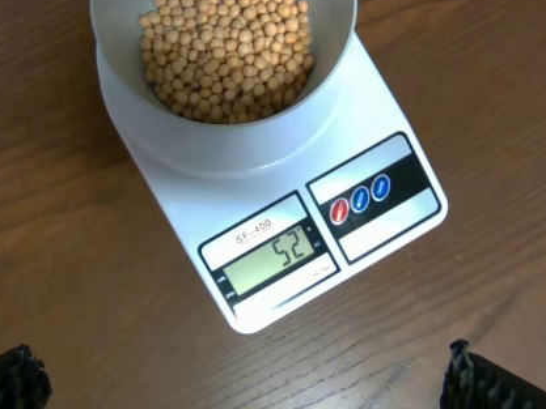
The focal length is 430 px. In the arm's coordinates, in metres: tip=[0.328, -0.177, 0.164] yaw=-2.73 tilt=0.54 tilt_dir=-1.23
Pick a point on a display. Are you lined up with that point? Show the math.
Display: at (275, 260)
Going straight down, the gripper lands at: (233, 306)
Gap right in the image ~ 0.025 m
Gap up in the image ~ 0.026 m
Image right, in the arm's axes = (cos(yaw), sin(yaw)) = (cos(-2.73), sin(-2.73)) = (-0.916, -0.400)
Image up, in the arm's axes = (-sin(yaw), cos(yaw)) = (0.400, -0.916)
Move = gap right * image right + gap up * image up = 0.025 * (-0.916, -0.400) + 0.026 * (0.400, -0.916) = (-0.013, -0.034) m
New position = tip + move = (0.328, -0.177) + (-0.013, -0.034) = (0.315, -0.211) m
Length of the move = sqrt((-0.013)**2 + (-0.034)**2) = 0.036 m
Lined up (within 0.02 m)? 0.036 >= 0.02, so no
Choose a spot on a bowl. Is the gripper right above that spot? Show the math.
Bowl: at (216, 139)
Going straight down, the gripper lands at: (233, 306)
Gap right in the image ~ -0.009 m
Gap up in the image ~ 0.085 m
Image right, in the arm's axes = (cos(yaw), sin(yaw)) = (cos(-2.73), sin(-2.73)) = (-0.916, -0.400)
Image up, in the arm's axes = (-sin(yaw), cos(yaw)) = (0.400, -0.916)
Move = gap right * image right + gap up * image up = -0.009 * (-0.916, -0.400) + 0.085 * (0.400, -0.916) = (0.042, -0.074) m
New position = tip + move = (0.328, -0.177) + (0.042, -0.074) = (0.370, -0.251) m
Length of the move = sqrt(0.042**2 + (-0.074)**2) = 0.085 m
Lined up (within 0.02 m)? 0.085 >= 0.02, so no
